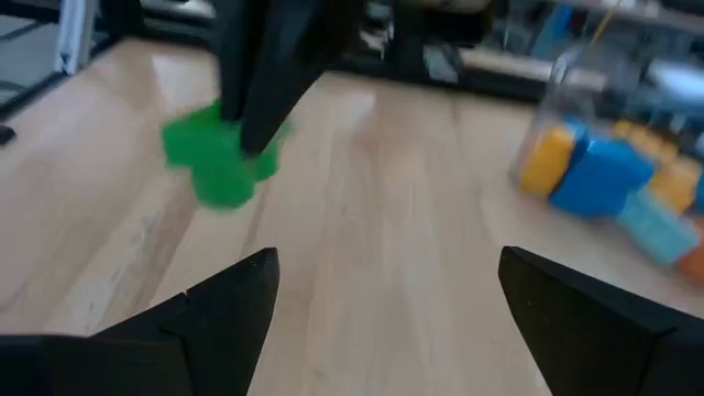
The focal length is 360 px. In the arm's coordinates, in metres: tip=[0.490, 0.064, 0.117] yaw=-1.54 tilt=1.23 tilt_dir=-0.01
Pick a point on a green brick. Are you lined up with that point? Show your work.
Green brick: at (220, 163)
Going straight down, the gripper lands: below the picture
Gap right in the picture ≈ -0.064 m
Gap up in the picture ≈ 0.045 m
Picture right, in the arm's axes = (cos(yaw), sin(yaw)) = (cos(-1.54), sin(-1.54)) = (0.031, -1.000)
Picture up, in the arm's axes = (-sin(yaw), cos(yaw)) = (1.000, 0.031)
Move = gap right × picture right + gap up × picture up = -0.064 × (0.031, -1.000) + 0.045 × (1.000, 0.031) = (0.043, 0.065) m
Goal = tip + move = (0.490, 0.064) + (0.043, 0.065) = (0.533, 0.129) m
Distance to move = √(0.043² + 0.065²) = 0.078 m
Lined up (within 0.02 m)? 0.078 ≥ 0.02, so no
